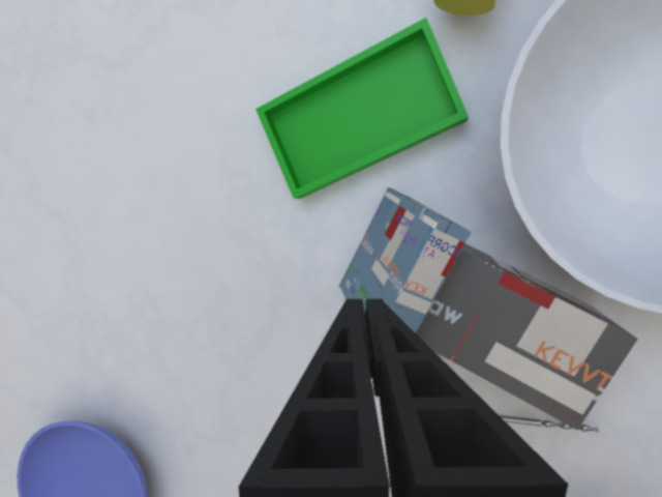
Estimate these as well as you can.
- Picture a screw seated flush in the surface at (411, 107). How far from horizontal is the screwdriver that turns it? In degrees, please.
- approx. 90°
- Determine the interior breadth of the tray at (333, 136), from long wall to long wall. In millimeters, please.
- approx. 49 millimetres
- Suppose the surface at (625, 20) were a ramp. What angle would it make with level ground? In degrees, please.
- approx. 50°
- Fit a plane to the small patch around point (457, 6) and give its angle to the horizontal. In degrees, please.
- approx. 90°
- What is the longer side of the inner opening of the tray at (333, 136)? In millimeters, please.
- approx. 99 millimetres
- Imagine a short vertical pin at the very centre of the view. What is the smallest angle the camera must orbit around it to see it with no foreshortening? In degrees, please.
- approx. 75°
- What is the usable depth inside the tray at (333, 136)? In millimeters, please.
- approx. 11 millimetres
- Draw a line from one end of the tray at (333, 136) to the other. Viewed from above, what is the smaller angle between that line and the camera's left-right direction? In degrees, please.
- approx. 24°
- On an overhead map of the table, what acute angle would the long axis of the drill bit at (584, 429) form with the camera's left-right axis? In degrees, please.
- approx. 1°
